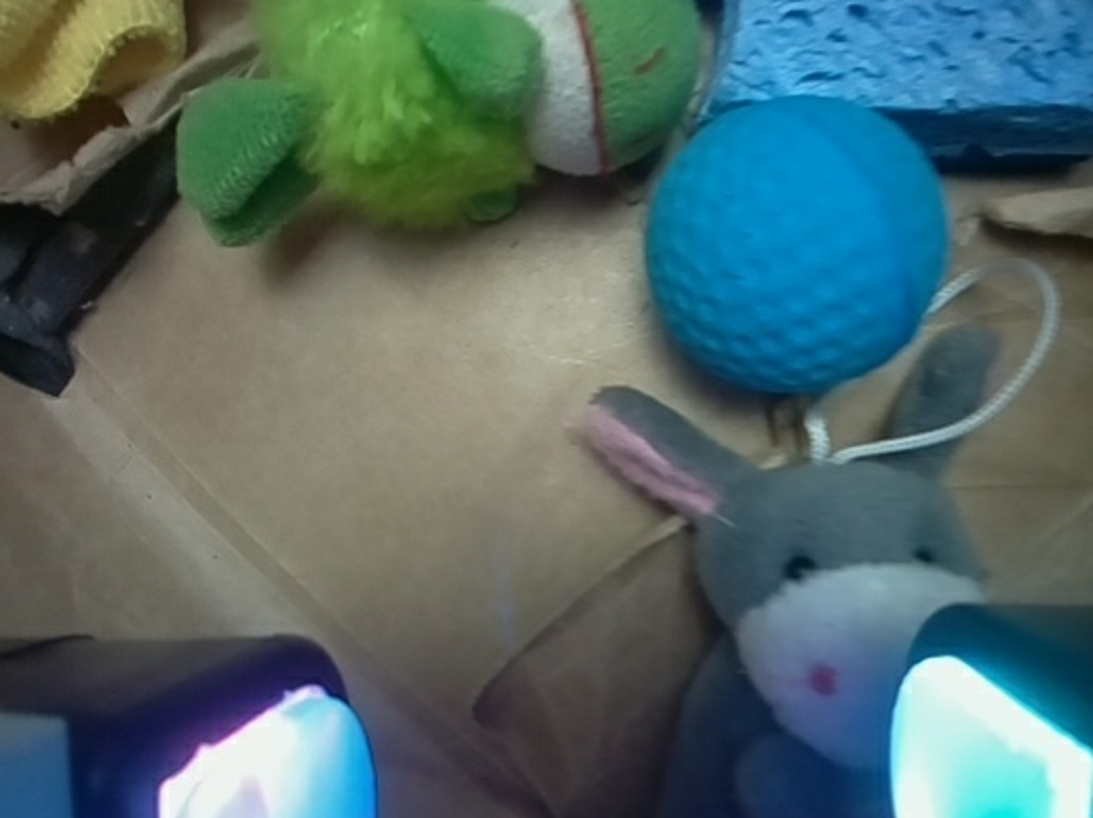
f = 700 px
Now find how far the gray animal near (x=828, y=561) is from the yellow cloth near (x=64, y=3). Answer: Approximately 5.5 inches.
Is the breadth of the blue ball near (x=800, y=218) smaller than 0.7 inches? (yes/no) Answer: No.
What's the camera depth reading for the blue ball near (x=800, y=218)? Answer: Approximately 3.1 inches.
